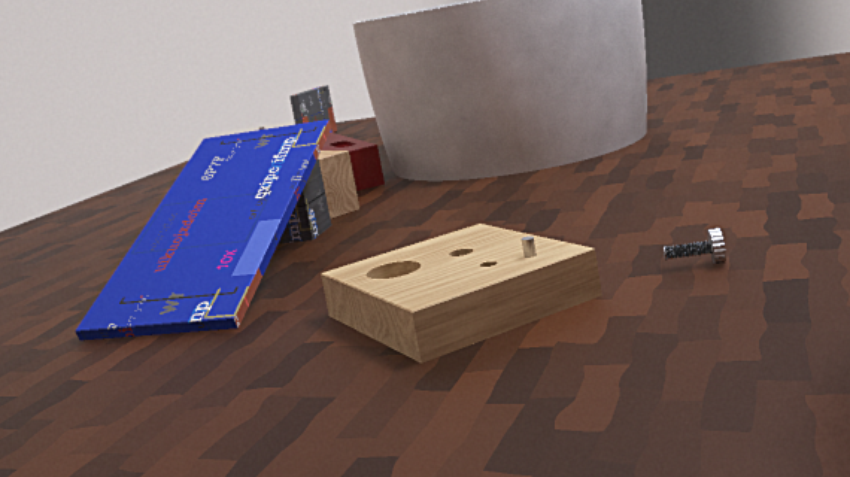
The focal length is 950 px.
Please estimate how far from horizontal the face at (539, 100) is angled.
84 deg
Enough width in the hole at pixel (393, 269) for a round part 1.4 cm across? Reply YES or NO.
YES
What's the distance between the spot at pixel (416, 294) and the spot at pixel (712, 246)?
12.8 cm
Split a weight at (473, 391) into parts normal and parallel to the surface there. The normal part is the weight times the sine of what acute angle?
90 deg
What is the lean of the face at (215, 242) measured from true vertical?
68 deg
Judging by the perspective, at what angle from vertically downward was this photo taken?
76 deg
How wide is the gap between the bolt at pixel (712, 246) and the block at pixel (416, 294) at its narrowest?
3.5 cm
